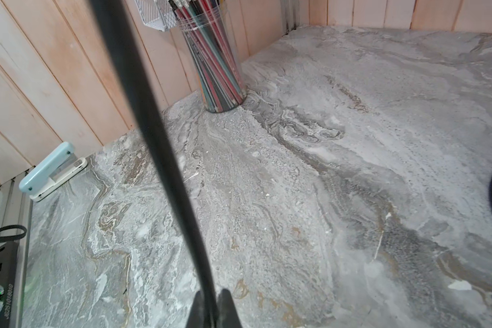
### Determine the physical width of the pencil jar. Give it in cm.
6.9

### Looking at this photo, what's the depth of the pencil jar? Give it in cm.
36.8

